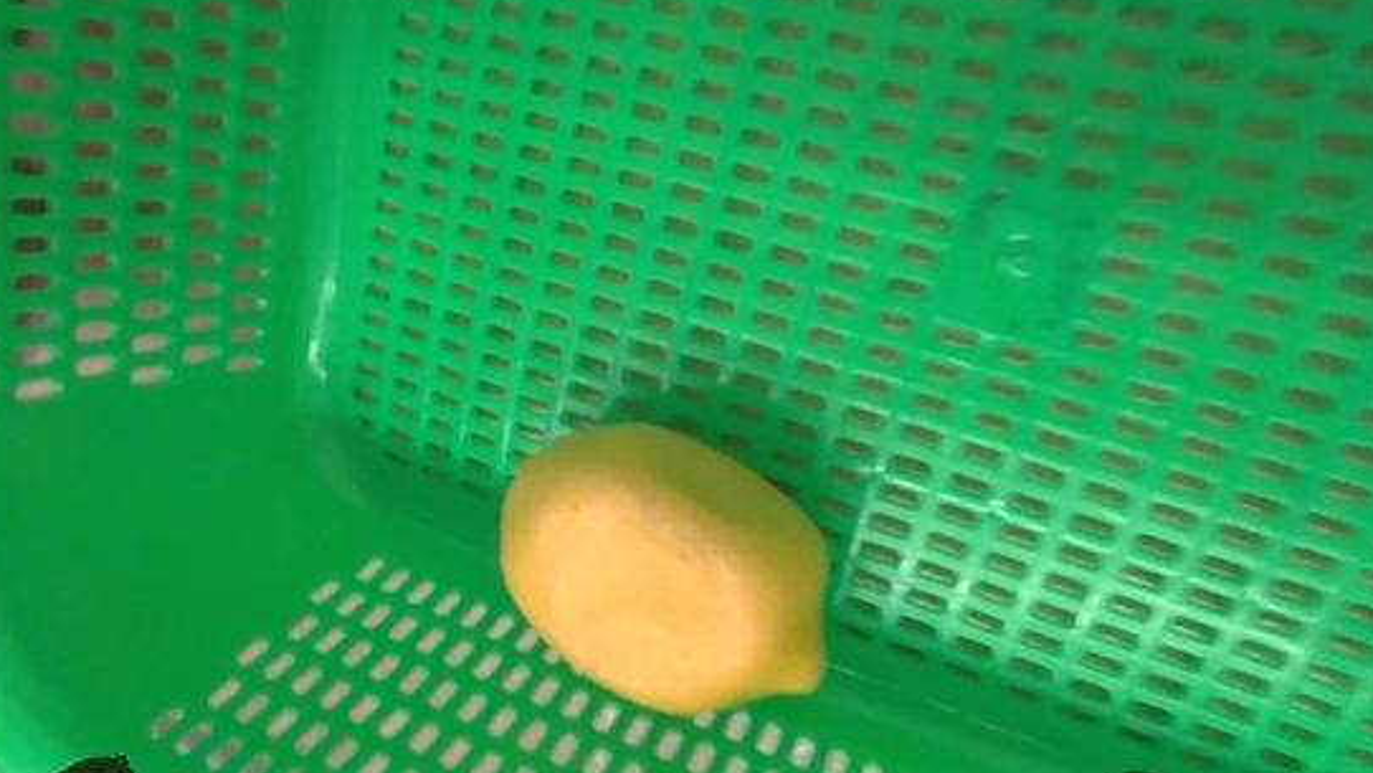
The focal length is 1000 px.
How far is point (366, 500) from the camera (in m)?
0.252
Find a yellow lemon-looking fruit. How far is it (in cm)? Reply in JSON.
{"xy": [662, 566], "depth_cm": 17.4}
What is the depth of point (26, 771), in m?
0.184
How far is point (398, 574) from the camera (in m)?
0.239
